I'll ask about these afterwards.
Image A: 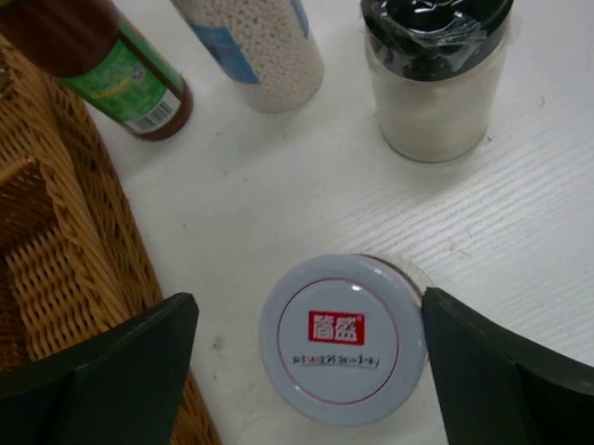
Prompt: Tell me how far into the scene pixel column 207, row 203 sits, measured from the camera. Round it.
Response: 30 cm.

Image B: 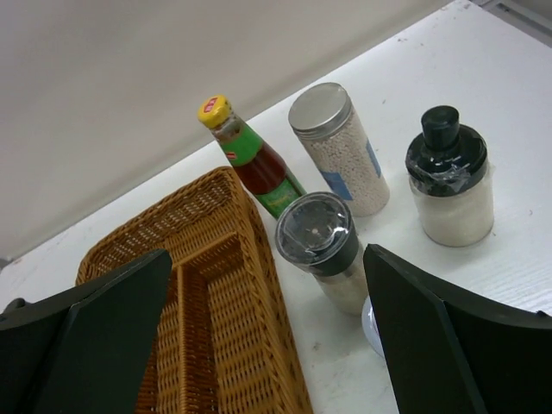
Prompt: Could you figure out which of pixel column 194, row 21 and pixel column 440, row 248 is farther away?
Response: Pixel column 194, row 21.

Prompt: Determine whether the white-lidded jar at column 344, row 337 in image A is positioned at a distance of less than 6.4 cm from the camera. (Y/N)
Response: N.

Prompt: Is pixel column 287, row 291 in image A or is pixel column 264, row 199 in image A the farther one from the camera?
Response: Pixel column 264, row 199 in image A.

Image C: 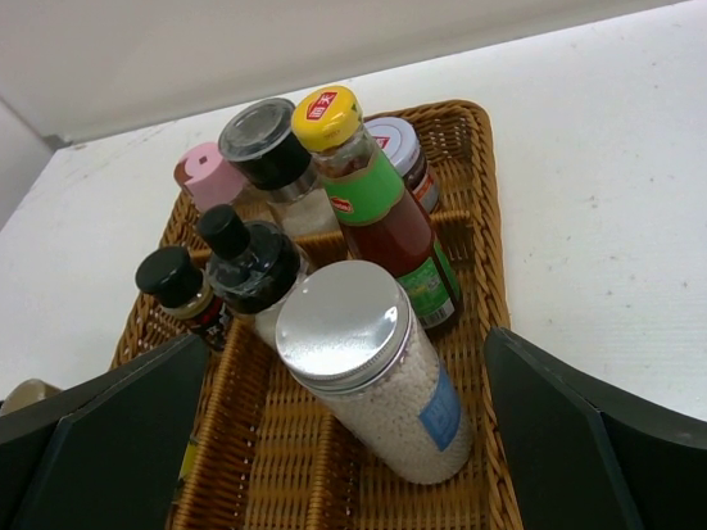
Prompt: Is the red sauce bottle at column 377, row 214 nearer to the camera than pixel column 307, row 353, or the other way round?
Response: Pixel column 307, row 353.

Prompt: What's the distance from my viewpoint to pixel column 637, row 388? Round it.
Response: 30 cm.

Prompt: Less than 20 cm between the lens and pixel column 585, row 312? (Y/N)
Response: N.

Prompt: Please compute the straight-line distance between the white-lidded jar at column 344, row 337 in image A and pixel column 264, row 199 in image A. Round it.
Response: 15 cm.

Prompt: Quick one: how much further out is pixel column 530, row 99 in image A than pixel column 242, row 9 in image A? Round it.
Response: 4 cm.

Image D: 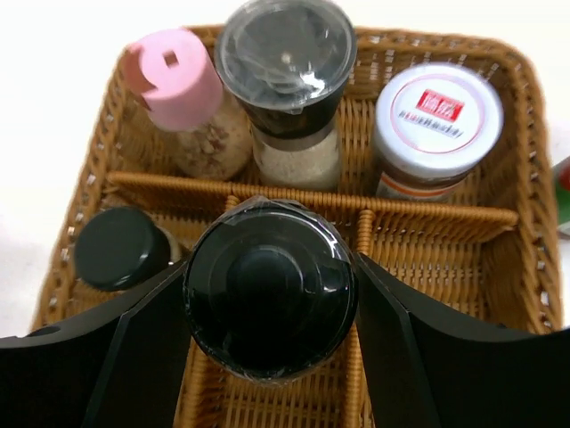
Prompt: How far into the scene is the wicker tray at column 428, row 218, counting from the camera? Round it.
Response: 21 cm.

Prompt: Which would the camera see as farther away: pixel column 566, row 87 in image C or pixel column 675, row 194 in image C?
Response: Pixel column 566, row 87 in image C.

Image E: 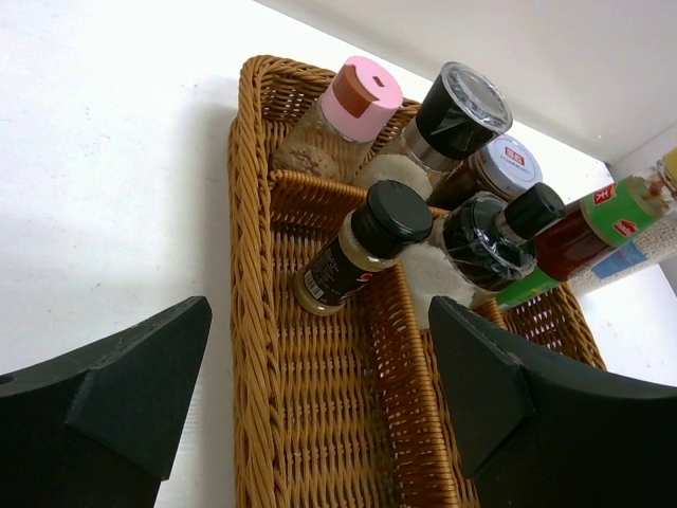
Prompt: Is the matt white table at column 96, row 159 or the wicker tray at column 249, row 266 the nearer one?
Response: The wicker tray.

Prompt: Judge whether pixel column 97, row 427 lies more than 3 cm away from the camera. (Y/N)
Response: Y.

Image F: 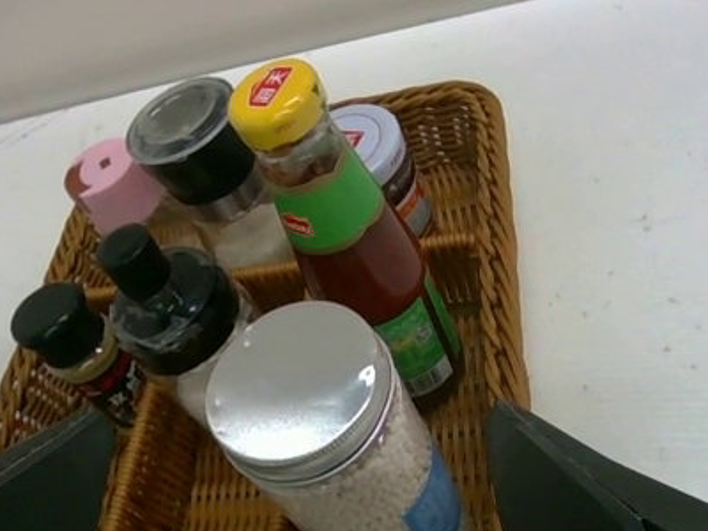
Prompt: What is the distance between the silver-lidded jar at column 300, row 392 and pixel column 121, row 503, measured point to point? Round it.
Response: 16 cm.

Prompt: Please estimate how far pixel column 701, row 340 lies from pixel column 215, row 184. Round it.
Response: 25 cm.

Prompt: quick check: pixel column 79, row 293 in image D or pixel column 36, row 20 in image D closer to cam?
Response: Pixel column 79, row 293 in image D.

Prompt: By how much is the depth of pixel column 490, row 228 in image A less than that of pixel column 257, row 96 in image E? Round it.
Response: 5 cm.

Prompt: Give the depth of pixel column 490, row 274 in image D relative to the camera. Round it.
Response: 23 cm.

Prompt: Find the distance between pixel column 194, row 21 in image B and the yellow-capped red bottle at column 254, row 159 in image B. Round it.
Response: 31 cm.

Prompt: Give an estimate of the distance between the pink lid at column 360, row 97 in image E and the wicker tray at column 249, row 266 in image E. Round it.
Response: 13 cm.

